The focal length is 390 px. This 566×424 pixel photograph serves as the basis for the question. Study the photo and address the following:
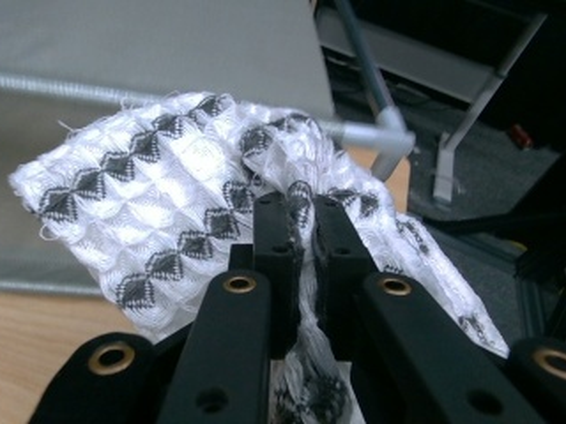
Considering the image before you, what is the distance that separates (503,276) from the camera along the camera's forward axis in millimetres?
1314

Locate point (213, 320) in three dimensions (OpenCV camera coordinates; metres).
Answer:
(-0.011, 0.017, 0.061)

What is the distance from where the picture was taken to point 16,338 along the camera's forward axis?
0.264 meters

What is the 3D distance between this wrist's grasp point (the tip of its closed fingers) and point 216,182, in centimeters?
2.7

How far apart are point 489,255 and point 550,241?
7.16 inches

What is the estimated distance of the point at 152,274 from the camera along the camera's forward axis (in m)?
0.100

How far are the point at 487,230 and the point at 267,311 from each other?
4.608 ft

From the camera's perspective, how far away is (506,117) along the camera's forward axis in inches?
76.10

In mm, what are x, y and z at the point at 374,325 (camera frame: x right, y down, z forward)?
(15, 19, 65)

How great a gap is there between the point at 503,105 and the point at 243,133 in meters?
2.135

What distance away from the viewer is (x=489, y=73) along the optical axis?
148.3cm

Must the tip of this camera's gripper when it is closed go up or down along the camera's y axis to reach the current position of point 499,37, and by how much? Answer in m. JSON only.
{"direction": "up", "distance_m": 0.623}

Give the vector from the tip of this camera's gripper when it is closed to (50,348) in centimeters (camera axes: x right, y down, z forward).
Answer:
(-17.0, 9.2, 15.3)

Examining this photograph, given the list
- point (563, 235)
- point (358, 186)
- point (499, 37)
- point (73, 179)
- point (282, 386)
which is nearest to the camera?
point (282, 386)

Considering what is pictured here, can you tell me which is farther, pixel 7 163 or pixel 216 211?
pixel 7 163

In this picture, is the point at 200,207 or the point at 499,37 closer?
the point at 200,207

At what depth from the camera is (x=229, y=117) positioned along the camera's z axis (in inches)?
4.91

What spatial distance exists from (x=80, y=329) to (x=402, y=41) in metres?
1.570

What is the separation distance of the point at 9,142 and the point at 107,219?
0.374 metres

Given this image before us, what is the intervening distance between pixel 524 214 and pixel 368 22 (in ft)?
2.968

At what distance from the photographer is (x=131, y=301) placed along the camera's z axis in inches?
3.87

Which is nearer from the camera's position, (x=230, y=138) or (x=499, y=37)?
(x=230, y=138)

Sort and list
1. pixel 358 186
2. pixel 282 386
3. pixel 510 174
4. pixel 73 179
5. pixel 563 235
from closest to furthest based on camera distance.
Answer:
pixel 282 386 < pixel 73 179 < pixel 358 186 < pixel 563 235 < pixel 510 174

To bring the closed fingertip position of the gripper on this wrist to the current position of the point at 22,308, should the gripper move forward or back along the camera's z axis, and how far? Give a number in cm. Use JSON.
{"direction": "forward", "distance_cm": 16.6}

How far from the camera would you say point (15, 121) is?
0.403 m

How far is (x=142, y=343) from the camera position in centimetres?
6.0

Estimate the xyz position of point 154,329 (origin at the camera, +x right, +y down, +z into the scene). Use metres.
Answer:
(-0.034, 0.031, 0.101)
